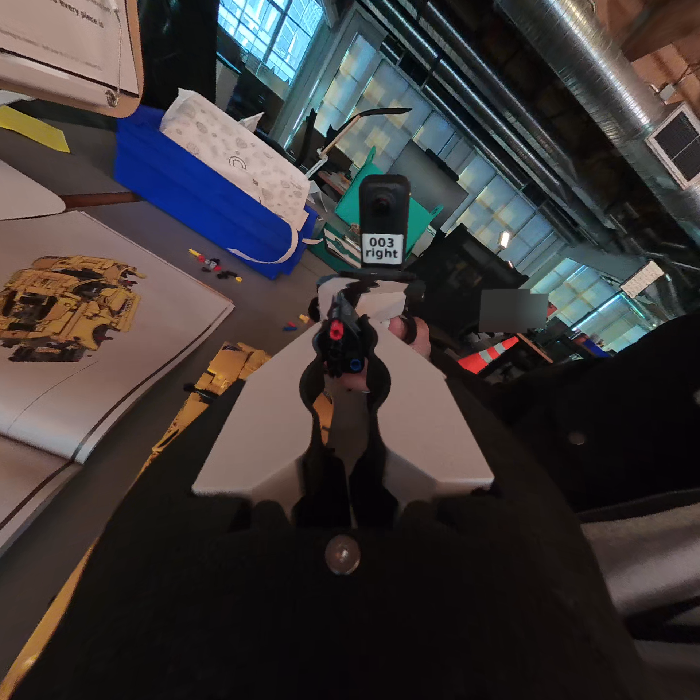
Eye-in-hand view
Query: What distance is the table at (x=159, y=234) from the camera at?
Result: That's 409 millimetres.
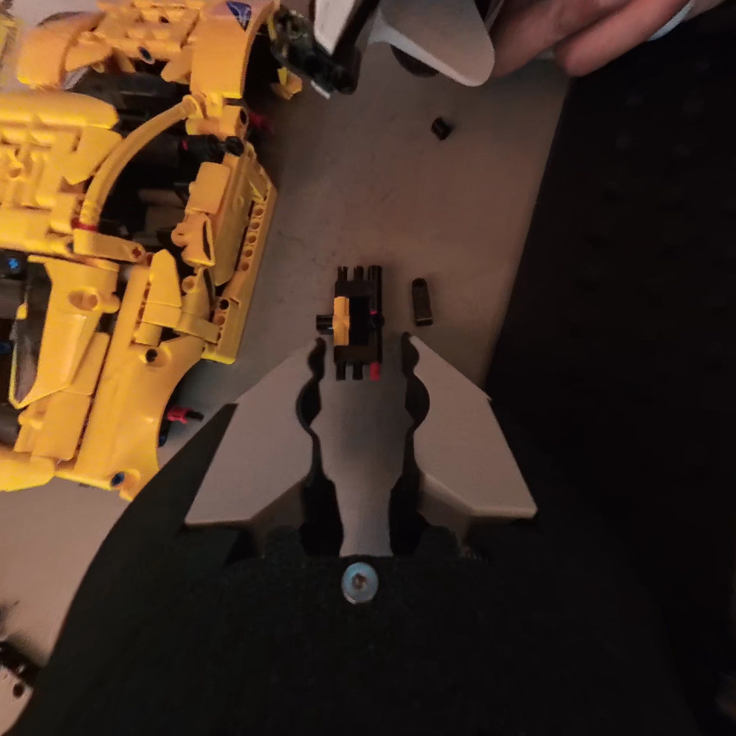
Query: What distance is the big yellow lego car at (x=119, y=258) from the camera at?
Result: That's 119 millimetres.
